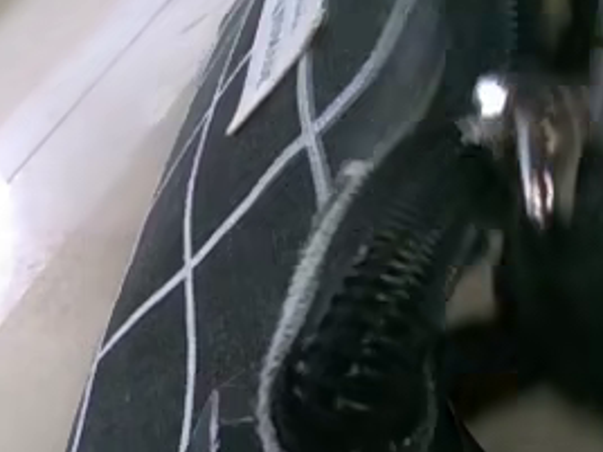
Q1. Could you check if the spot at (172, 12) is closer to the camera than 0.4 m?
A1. yes

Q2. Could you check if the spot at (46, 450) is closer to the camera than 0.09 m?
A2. no

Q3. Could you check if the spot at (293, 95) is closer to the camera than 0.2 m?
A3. yes

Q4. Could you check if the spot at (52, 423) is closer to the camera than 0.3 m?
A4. yes

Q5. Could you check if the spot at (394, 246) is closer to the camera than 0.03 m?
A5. no

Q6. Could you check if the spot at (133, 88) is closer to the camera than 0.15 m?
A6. no

